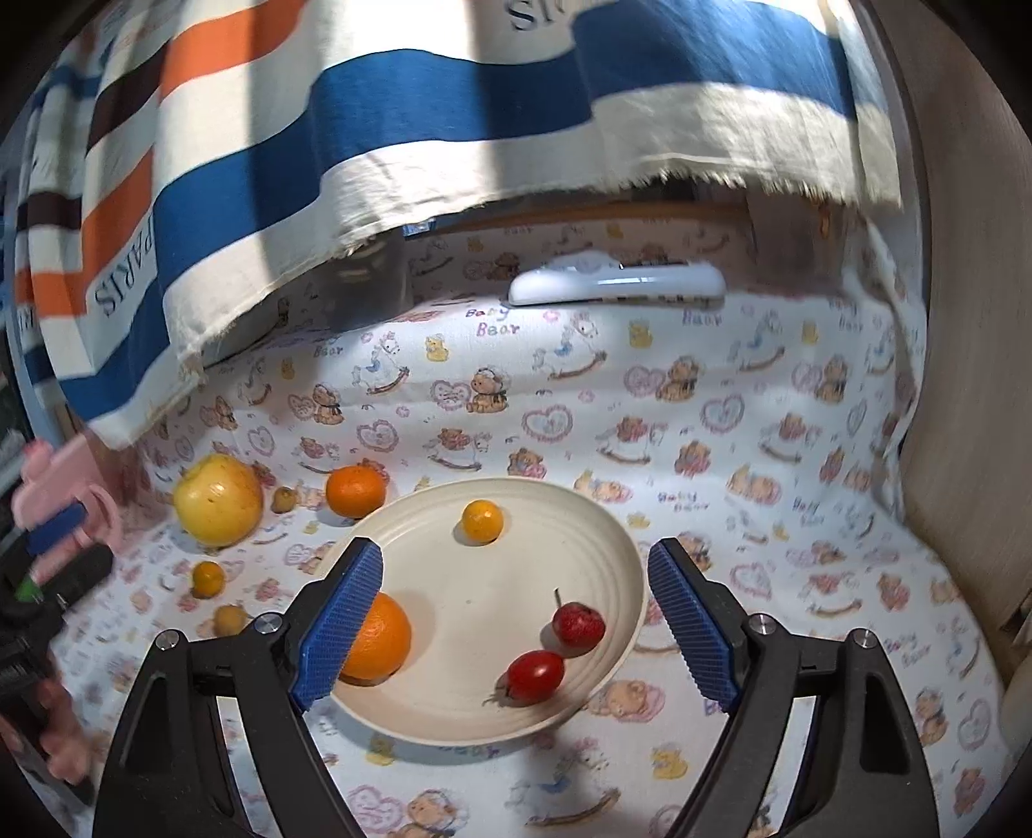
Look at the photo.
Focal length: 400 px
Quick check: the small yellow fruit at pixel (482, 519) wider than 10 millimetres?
yes

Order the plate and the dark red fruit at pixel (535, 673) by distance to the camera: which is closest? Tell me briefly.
Pretty sure it's the dark red fruit.

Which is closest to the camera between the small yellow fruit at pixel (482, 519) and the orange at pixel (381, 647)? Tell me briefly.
It looks like the orange is nearer.

